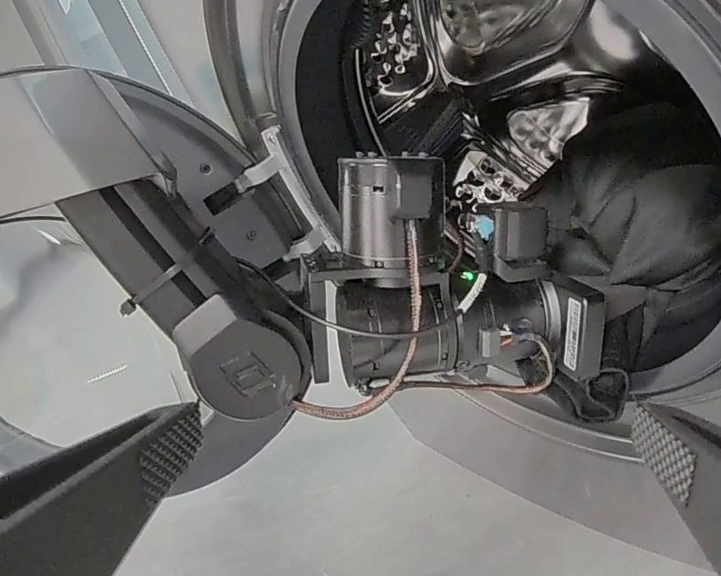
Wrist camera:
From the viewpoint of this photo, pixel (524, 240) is 9.7 inches away.
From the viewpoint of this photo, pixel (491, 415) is 16.8 inches away.
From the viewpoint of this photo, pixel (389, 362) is 9.6 inches away.
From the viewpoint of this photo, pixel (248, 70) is 12.3 inches away.
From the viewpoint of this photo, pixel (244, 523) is 29.3 inches away.
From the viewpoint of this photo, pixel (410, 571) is 22.3 inches away.
